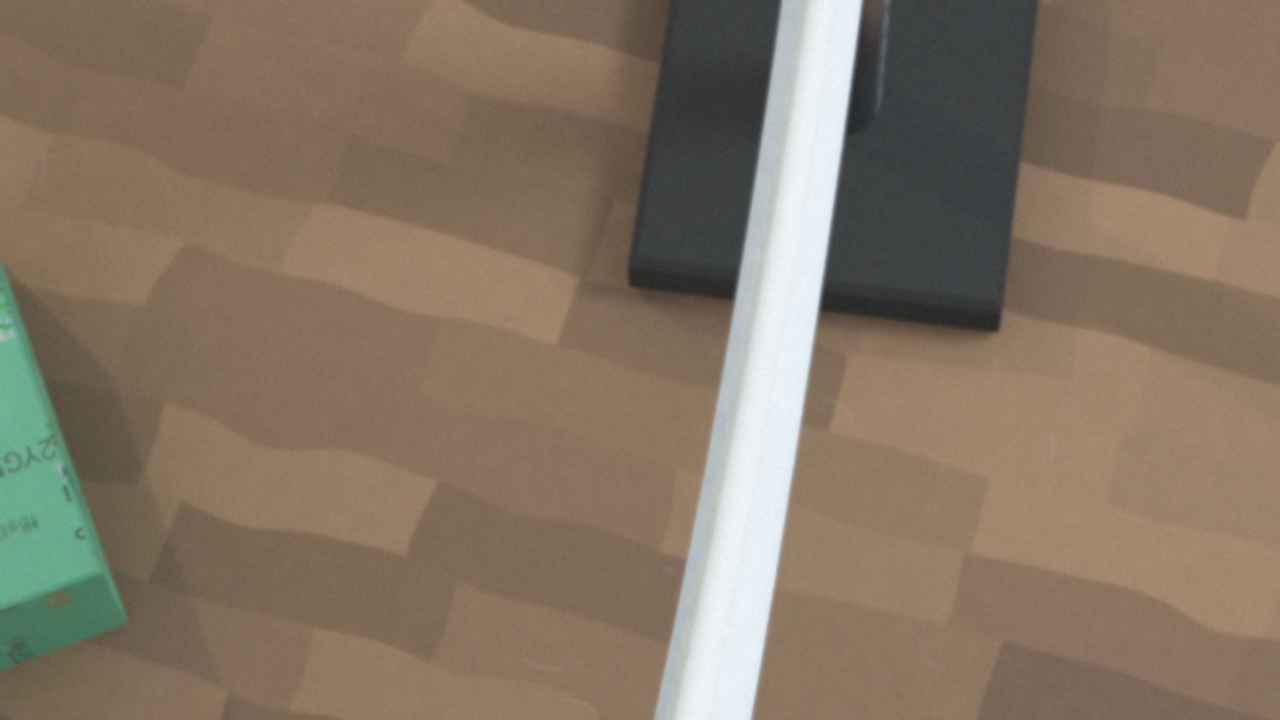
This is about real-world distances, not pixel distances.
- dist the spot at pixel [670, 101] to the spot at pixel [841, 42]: 18.4 centimeters.
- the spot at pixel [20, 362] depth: 74.1 centimeters.
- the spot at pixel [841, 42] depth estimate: 60.2 centimeters.
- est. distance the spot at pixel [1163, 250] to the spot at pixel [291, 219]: 19.8 centimeters.
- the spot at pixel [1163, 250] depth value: 78.3 centimeters.
